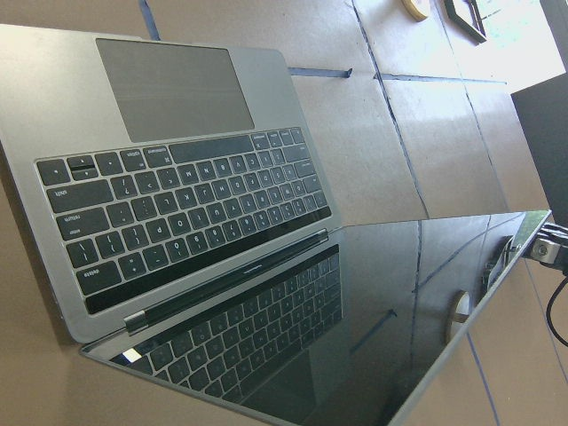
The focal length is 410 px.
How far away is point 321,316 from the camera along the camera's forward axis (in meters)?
0.201

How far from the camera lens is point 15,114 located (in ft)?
0.853

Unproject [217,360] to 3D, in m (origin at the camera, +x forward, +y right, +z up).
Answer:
(0.175, -0.028, -0.062)

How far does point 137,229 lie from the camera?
300 millimetres

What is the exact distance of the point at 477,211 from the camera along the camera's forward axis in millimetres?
809

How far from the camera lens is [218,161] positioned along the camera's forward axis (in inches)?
14.53

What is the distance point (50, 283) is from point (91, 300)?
0.088 ft

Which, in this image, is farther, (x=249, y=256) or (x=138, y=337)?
(x=249, y=256)

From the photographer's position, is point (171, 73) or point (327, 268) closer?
point (327, 268)

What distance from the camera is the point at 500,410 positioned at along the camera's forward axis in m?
0.665

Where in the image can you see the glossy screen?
(354, 337)

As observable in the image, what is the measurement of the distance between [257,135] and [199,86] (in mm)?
73

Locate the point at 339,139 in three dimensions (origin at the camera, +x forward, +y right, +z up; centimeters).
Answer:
(53.0, 7.1, 9.7)

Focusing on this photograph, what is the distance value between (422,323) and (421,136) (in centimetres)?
59.8

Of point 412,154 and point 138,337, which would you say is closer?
point 138,337

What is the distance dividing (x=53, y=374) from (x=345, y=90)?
0.475 meters

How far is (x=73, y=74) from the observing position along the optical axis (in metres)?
0.294

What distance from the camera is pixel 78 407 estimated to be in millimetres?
253
